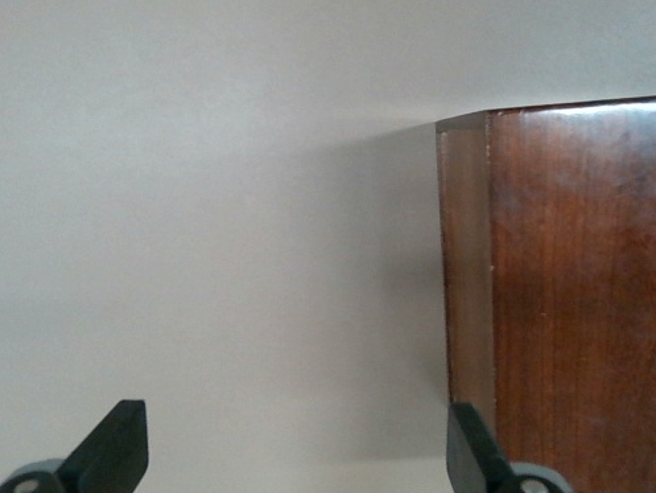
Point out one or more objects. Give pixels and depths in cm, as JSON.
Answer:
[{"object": "box", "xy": [615, 309], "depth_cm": 37.8}]

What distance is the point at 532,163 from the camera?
0.360 meters

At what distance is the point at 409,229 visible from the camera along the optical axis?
0.587 m

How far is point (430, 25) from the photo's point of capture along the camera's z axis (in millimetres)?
541

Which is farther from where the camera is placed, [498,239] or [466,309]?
[466,309]

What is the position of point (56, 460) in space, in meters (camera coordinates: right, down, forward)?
(-0.352, 0.277, 0.664)

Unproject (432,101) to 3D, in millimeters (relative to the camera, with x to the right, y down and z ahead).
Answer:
(115, -159, 557)

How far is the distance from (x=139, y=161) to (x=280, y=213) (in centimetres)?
17.2

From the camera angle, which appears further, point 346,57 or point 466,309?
point 346,57

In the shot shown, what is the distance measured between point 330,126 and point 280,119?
0.185 ft

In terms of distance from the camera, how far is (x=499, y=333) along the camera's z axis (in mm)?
386

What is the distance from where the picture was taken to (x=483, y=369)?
42.5cm

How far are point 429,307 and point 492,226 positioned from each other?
0.248 meters

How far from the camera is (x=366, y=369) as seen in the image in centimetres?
62.3

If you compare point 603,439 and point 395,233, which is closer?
point 603,439

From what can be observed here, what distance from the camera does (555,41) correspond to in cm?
54.0

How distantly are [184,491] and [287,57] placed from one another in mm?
553

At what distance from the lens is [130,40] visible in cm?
55.8
